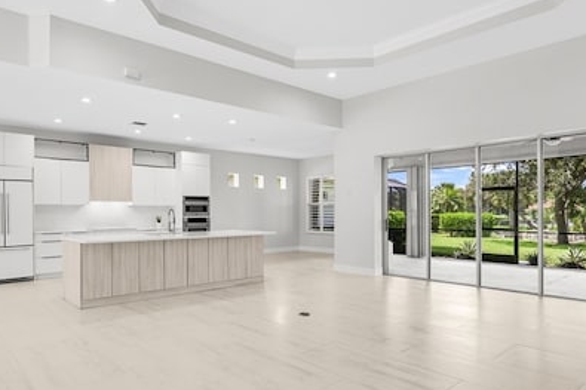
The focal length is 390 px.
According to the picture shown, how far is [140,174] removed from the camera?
885 cm

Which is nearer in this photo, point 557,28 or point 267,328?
point 267,328

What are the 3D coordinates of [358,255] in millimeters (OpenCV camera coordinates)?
(1260, 1232, 7839)

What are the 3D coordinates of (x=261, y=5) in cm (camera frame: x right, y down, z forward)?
(-40, -226, 481)

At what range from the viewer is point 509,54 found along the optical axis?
19.7 ft

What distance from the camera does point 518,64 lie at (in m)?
6.01

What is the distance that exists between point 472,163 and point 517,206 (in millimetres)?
954

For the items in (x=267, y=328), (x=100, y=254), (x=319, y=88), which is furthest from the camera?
(x=319, y=88)

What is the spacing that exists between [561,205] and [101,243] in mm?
6443

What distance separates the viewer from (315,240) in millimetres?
12421

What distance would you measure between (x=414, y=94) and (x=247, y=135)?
11.7 feet

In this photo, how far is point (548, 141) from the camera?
594 centimetres

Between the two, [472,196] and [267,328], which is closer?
[267,328]

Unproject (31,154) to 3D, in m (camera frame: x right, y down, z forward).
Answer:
(-4.88, -0.73, 7.00)

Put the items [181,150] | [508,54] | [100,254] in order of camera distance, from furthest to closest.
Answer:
[181,150]
[508,54]
[100,254]

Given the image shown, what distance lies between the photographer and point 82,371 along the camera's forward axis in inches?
111

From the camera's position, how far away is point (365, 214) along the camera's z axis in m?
7.78

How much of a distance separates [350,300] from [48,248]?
19.4 ft

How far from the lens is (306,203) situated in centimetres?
1272

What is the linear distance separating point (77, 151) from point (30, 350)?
5.69m

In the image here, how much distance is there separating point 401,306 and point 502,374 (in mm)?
2127

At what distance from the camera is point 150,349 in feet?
11.0

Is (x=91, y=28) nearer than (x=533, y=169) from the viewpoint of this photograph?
Yes
